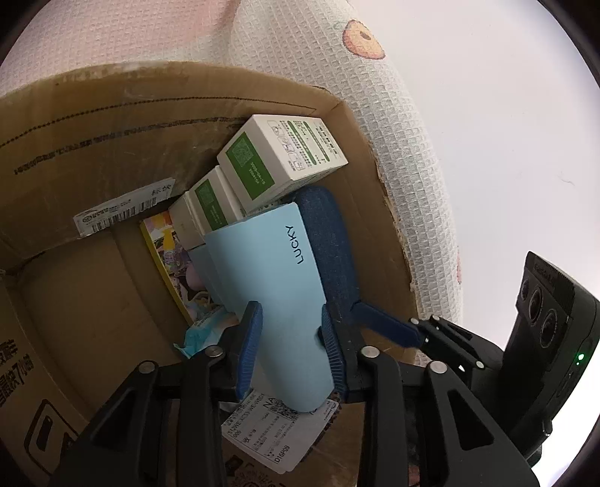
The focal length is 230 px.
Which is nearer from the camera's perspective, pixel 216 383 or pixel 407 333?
pixel 216 383

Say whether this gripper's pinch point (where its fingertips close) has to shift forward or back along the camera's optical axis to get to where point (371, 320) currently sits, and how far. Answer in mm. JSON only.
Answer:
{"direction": "forward", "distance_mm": 57}

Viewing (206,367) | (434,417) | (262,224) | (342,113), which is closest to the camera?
(434,417)

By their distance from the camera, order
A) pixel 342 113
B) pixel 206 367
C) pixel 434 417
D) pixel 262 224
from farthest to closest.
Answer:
1. pixel 342 113
2. pixel 262 224
3. pixel 206 367
4. pixel 434 417

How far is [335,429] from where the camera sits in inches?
5.80

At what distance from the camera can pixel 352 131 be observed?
0.575 ft

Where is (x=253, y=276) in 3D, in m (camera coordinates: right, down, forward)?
(-0.022, 0.013, 0.119)

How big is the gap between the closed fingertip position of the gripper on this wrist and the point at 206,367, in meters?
0.07

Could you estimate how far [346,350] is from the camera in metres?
0.08

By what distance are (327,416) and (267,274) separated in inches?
5.56

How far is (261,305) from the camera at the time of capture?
0.12m

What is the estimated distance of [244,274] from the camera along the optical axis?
0.12 metres

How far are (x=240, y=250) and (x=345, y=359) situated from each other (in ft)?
0.24

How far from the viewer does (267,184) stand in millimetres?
127

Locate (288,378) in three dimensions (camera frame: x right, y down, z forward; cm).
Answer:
(-0.5, 8.8, 14.2)

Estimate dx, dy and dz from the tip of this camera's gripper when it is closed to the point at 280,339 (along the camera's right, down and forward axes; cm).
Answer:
(-0.9, 1.9, 0.1)

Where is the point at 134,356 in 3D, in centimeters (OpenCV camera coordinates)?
(-14.7, 9.6, 15.6)

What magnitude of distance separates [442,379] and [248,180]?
138 mm

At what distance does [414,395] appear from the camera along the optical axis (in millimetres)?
60

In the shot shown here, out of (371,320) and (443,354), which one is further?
(371,320)

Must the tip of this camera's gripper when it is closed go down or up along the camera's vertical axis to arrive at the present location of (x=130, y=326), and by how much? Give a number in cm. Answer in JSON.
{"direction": "down", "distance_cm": 3.3}

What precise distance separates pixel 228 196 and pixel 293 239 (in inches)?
2.02

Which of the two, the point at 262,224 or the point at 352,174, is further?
the point at 352,174

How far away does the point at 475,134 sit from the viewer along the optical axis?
0.23m

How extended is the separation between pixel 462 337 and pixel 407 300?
87mm

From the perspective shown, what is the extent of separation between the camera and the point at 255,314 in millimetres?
109
